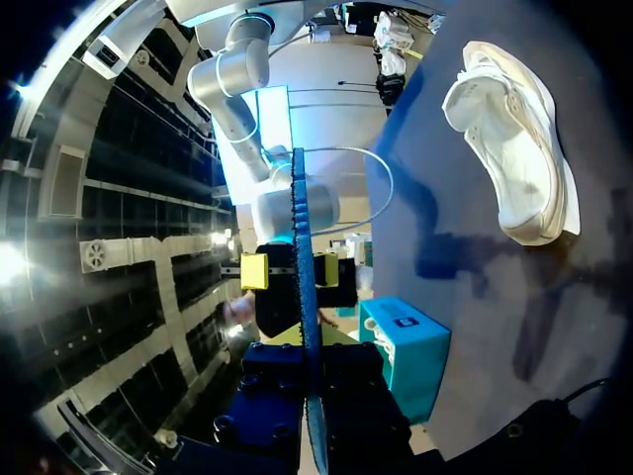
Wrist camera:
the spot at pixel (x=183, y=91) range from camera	3.5 metres
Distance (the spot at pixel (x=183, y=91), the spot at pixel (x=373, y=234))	5.9 metres
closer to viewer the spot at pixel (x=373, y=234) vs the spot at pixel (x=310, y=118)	The spot at pixel (x=373, y=234)
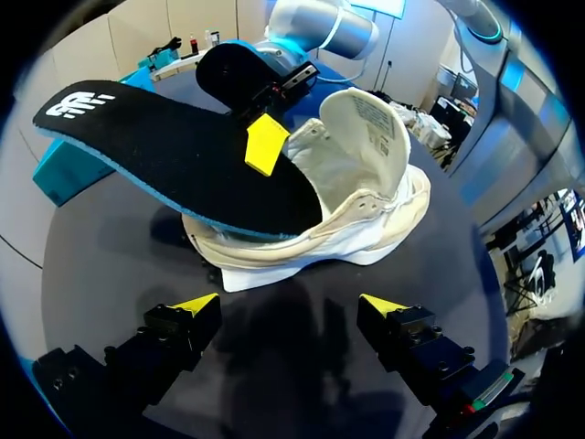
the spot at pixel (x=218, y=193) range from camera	0.1 metres
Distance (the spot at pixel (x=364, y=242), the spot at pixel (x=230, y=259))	0.1 metres
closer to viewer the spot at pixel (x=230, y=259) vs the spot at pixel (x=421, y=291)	The spot at pixel (x=230, y=259)
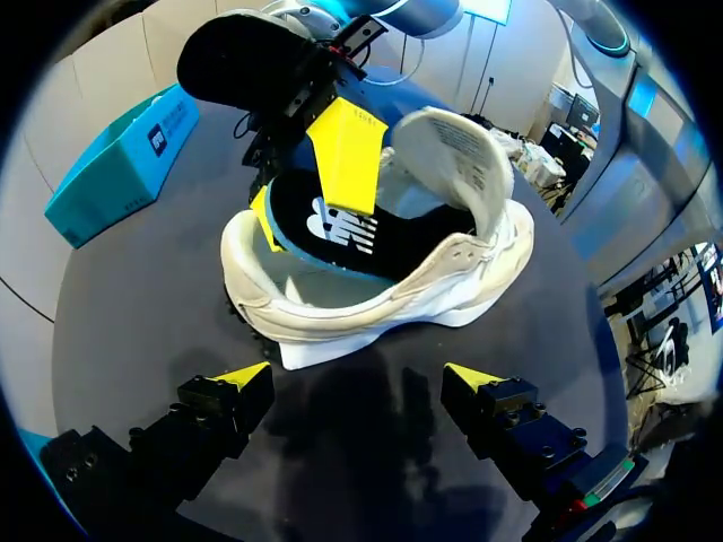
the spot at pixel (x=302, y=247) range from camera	0.1 metres
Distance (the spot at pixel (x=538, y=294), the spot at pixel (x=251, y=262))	0.3 metres
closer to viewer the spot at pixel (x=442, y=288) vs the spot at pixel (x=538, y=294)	The spot at pixel (x=442, y=288)
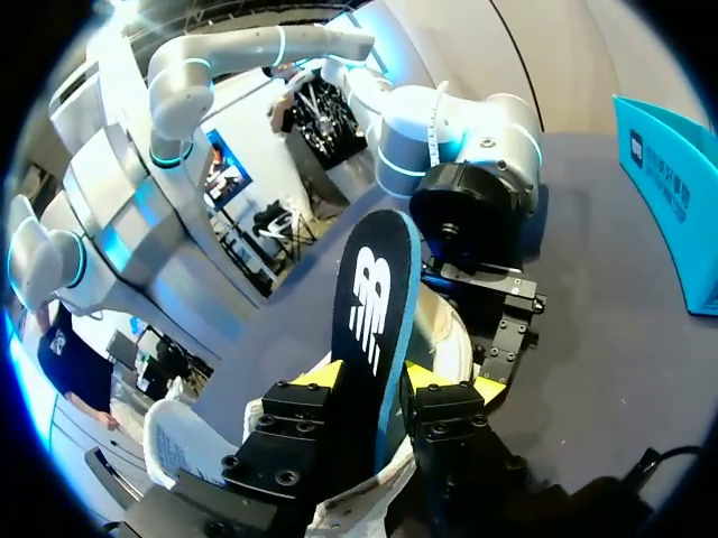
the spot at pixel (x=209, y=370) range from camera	1.0 metres
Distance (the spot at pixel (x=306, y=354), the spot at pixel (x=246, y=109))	3.3 metres
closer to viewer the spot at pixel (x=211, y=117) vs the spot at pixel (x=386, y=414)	The spot at pixel (x=386, y=414)
